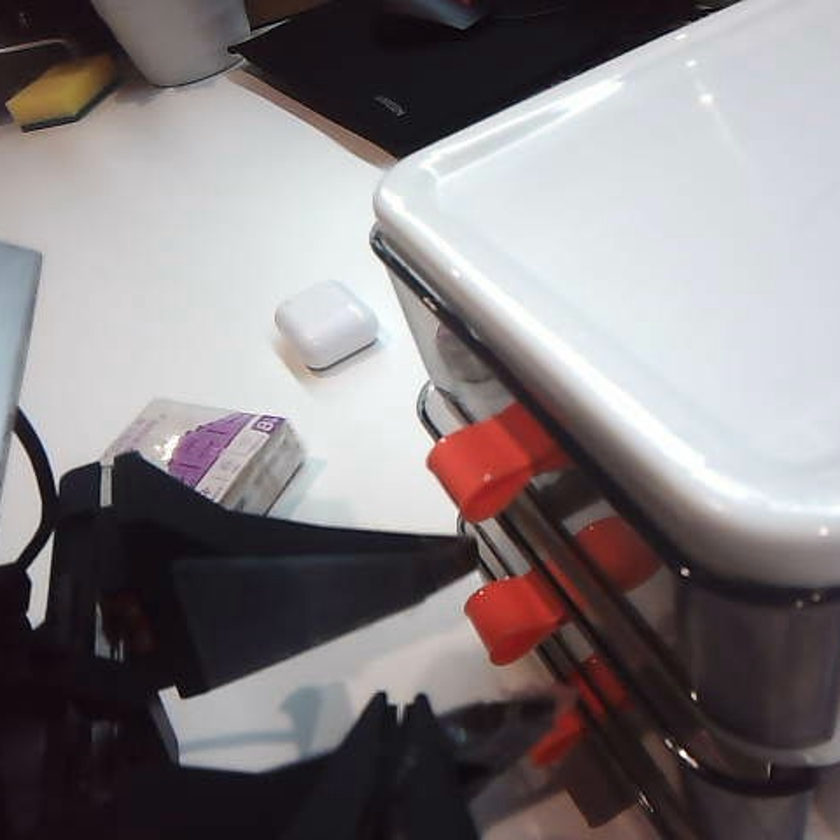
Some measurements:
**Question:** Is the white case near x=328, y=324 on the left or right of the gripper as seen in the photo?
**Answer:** Left

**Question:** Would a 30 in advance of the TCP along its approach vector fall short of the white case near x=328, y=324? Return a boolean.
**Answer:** False

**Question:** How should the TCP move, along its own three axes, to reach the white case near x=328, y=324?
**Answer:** 2.8 in to the left, then 3.3 in down, then 11.5 in forward

